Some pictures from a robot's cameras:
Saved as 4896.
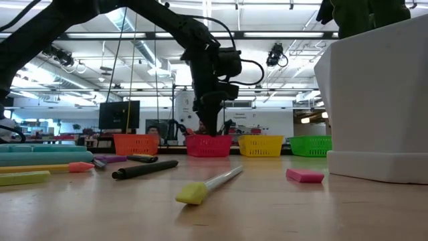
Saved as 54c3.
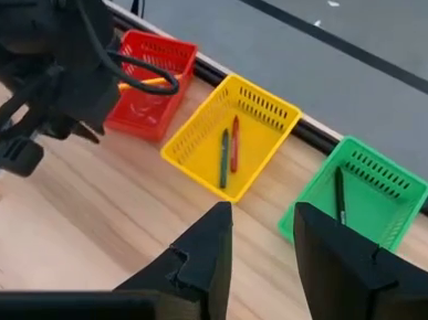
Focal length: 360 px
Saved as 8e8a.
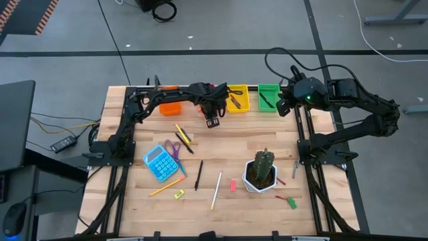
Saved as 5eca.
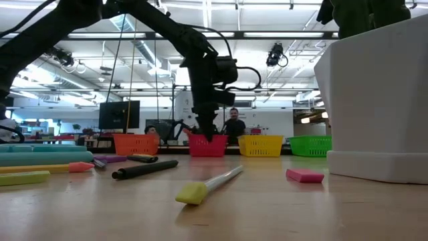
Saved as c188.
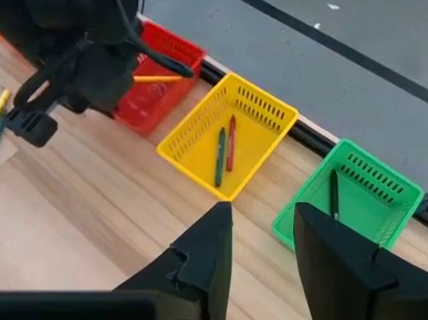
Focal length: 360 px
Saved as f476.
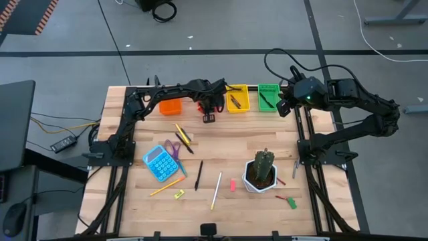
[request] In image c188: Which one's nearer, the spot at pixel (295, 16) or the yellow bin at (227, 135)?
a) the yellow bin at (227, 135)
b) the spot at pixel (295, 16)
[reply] a)
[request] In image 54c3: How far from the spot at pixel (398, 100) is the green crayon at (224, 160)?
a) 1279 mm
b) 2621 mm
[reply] a)
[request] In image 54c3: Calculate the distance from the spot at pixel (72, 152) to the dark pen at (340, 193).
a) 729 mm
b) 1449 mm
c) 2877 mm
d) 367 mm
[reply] d)
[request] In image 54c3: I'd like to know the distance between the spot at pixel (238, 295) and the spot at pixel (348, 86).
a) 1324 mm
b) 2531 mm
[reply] a)
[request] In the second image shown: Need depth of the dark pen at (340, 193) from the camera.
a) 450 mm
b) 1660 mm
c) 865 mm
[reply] a)
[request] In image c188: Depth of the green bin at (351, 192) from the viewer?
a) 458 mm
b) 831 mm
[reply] a)
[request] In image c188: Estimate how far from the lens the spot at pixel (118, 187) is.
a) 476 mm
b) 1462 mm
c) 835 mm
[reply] a)
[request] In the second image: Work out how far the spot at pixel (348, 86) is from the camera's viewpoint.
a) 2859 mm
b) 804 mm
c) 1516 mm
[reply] c)
